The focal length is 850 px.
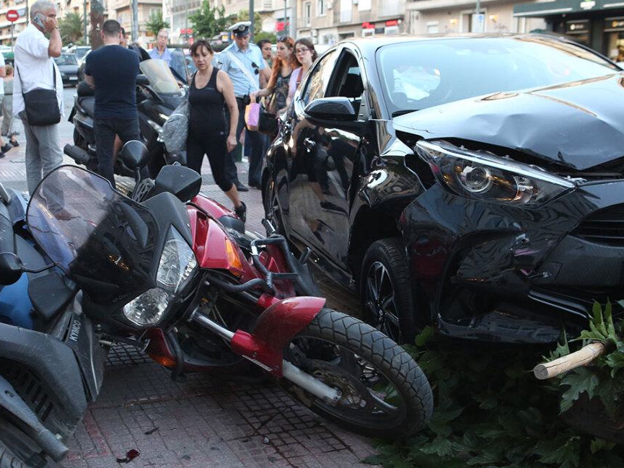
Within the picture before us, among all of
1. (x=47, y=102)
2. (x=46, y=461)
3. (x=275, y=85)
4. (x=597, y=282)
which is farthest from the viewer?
(x=275, y=85)

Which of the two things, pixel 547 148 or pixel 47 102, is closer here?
pixel 547 148

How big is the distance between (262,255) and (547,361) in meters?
1.54

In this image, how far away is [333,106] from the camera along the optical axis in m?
4.57

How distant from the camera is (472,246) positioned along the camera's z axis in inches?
137

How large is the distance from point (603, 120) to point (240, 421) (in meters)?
2.05

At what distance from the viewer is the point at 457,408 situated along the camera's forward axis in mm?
3734

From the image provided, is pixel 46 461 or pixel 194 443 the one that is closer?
pixel 46 461

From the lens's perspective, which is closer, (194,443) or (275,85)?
(194,443)

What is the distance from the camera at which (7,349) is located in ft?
8.90

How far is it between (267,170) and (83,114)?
482 centimetres

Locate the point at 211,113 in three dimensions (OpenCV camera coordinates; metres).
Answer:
(-0.97, -1.16, 8.16)

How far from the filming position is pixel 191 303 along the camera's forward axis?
3472 mm

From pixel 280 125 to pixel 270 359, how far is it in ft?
10.1

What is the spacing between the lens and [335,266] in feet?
16.3

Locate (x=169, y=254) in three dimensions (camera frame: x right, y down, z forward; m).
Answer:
(-0.57, 0.08, 3.36)

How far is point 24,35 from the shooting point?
8.01m

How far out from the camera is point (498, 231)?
339 cm

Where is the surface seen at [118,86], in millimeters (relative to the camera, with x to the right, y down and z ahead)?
(-1800, -1378, 7833)

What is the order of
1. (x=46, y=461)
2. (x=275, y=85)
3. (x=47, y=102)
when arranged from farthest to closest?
(x=275, y=85)
(x=47, y=102)
(x=46, y=461)

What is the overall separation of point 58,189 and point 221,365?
112 cm

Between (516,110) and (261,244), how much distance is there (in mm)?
1313

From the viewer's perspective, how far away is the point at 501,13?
5641cm
